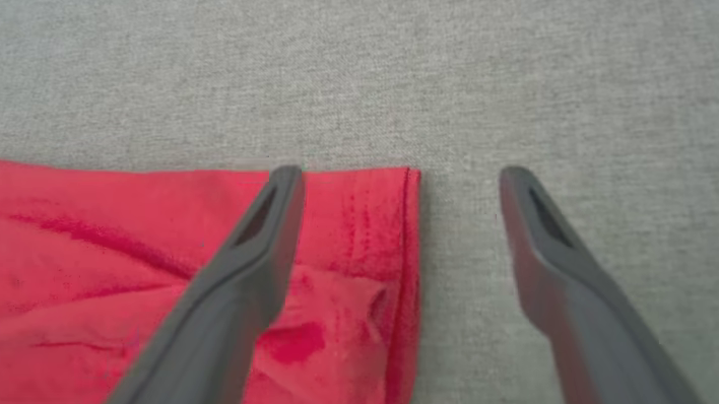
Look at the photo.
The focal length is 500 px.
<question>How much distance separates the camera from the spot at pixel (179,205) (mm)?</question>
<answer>185 millimeters.</answer>
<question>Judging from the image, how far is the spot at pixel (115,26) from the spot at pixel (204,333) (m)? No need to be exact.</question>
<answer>0.22 meters.</answer>
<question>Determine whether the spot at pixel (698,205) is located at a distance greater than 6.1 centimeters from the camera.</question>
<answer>Yes.</answer>
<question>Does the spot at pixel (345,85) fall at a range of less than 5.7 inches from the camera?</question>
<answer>No.</answer>
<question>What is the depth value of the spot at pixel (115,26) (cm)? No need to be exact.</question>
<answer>24 centimeters.</answer>
